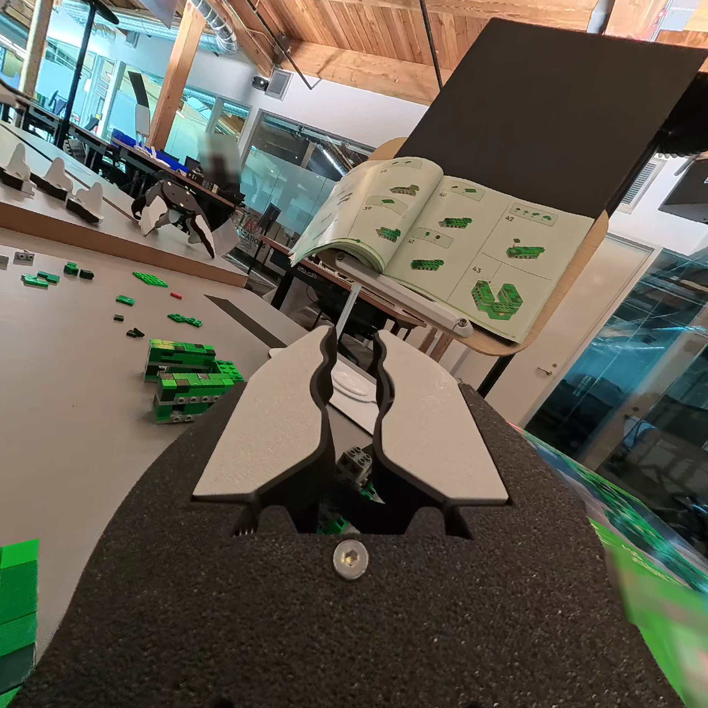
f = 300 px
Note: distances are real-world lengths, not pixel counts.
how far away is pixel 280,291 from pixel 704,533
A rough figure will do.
Somewhere around 364 centimeters.
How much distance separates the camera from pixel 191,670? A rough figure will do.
Somewhere near 4 centimeters.
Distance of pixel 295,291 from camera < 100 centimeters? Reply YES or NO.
NO
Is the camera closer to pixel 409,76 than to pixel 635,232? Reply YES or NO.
NO
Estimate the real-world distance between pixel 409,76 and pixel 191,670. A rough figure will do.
~524 centimeters
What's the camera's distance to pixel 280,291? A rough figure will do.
245 centimeters from the camera.
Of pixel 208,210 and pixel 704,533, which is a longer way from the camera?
Pixel 208,210 sits farther back.
